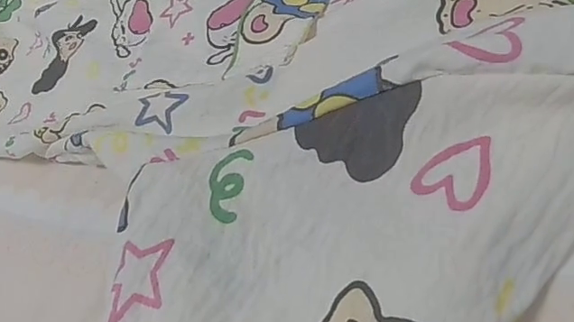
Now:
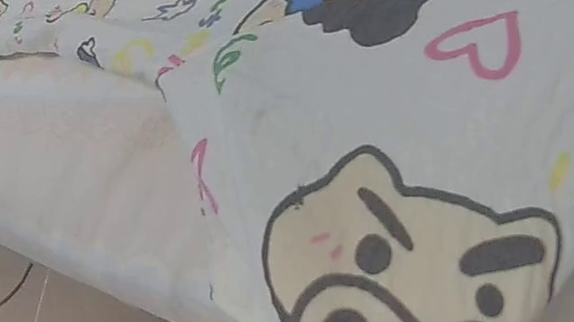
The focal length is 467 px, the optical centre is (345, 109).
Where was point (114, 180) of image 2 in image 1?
[94, 312]
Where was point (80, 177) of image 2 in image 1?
[61, 303]
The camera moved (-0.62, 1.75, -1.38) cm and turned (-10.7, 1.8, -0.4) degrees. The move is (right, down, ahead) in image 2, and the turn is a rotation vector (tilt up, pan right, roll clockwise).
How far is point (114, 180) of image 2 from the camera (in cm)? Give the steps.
Same point in image 1: (94, 312)
Lens distortion: too large to triangulate
Estimated depth ~ 18.0 cm
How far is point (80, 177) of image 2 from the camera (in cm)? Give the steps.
Same point in image 1: (61, 303)
Lens distortion: too large to triangulate
Estimated depth ~ 18.9 cm
